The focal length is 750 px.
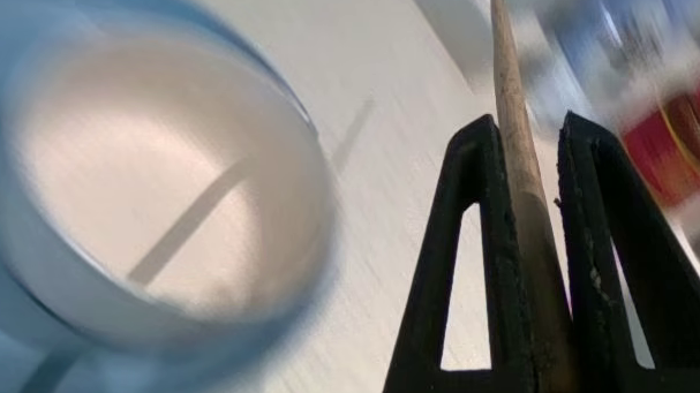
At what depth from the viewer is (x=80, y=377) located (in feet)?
0.912

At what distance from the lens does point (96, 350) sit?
285 mm

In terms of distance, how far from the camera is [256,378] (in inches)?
12.09

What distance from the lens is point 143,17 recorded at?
14.23 inches

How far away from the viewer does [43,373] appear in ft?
0.895

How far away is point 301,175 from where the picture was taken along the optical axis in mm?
325

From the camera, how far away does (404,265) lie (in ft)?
1.267

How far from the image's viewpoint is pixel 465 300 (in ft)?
1.304

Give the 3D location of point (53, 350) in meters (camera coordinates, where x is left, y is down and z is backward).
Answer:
(0.099, 0.053, -0.279)
